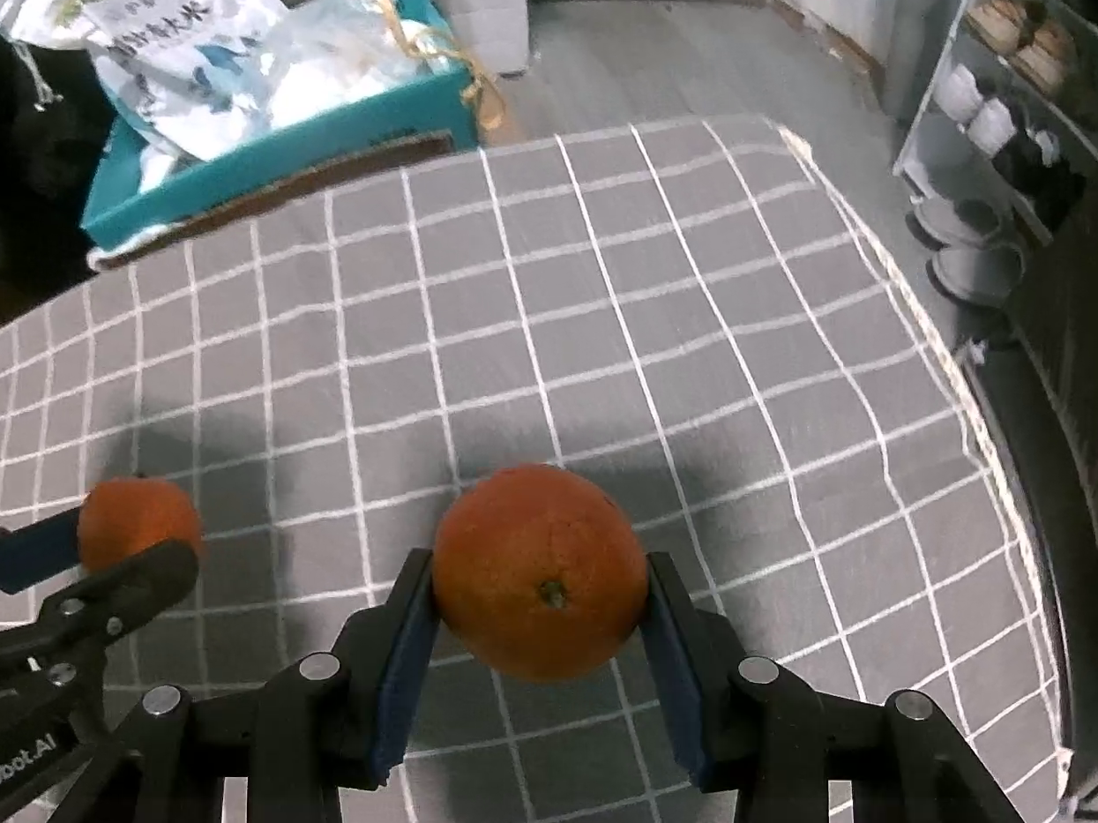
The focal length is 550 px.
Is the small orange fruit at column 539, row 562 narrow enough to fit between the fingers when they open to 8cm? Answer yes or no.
Yes
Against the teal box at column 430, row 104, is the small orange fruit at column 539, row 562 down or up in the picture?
Down
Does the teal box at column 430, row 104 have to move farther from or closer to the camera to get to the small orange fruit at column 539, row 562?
Closer
